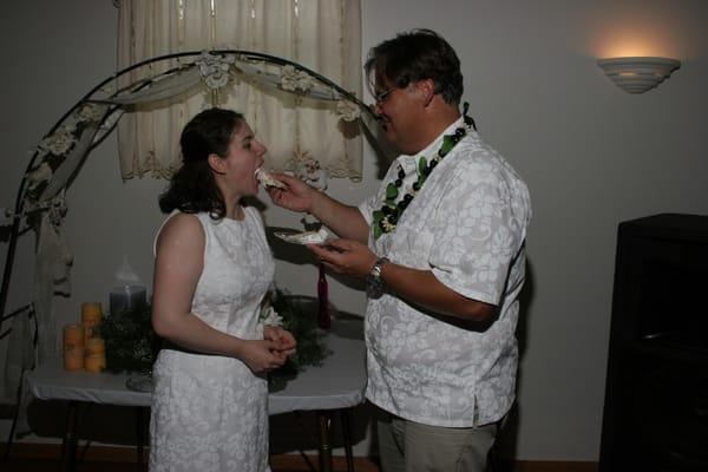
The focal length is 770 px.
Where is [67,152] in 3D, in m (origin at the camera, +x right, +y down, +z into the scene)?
(-1.27, -0.37, 3.39)

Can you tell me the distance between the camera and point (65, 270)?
3.41 meters

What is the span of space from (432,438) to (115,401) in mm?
1348

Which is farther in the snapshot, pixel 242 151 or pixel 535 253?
pixel 535 253

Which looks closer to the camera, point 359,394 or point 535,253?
point 359,394

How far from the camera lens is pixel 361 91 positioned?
128 inches

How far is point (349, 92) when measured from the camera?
3.19 metres

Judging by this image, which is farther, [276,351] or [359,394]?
[359,394]

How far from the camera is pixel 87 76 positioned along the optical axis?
3402mm

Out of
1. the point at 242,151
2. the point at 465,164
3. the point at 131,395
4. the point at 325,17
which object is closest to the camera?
the point at 465,164

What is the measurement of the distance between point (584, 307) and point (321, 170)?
134 centimetres

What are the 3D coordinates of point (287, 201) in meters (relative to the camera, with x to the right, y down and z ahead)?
(-0.22, -0.11, 2.50)

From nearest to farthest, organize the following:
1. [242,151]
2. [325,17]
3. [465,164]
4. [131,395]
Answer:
[465,164] → [242,151] → [131,395] → [325,17]

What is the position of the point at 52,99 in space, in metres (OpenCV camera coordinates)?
(-1.35, -0.61, 3.43)

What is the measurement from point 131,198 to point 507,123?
5.61 ft

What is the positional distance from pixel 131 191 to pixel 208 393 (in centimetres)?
161

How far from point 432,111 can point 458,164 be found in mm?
188

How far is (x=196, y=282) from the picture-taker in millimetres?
2018

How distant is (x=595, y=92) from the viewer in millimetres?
3320

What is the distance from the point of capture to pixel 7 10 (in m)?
3.41

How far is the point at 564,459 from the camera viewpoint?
3549mm

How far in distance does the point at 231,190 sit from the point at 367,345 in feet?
1.91

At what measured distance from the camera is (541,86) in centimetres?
332
